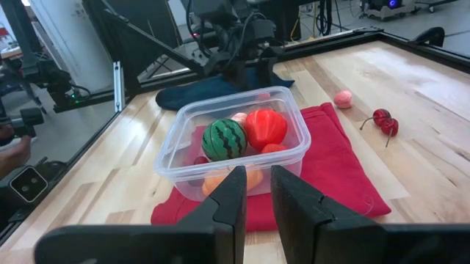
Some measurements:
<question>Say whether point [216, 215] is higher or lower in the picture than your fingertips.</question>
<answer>lower</answer>
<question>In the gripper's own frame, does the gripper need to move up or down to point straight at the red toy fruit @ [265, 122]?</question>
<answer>down</answer>
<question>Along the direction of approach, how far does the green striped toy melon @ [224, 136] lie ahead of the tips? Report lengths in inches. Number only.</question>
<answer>7.3</answer>
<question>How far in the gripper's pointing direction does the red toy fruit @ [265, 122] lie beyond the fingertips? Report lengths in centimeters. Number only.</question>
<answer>20.9</answer>
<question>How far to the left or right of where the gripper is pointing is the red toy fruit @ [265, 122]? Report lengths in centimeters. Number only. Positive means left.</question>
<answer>-3.0</answer>
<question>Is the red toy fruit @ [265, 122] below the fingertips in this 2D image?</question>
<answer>no</answer>
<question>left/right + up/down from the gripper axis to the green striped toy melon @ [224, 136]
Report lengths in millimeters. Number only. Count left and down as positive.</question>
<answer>[24, 55]</answer>
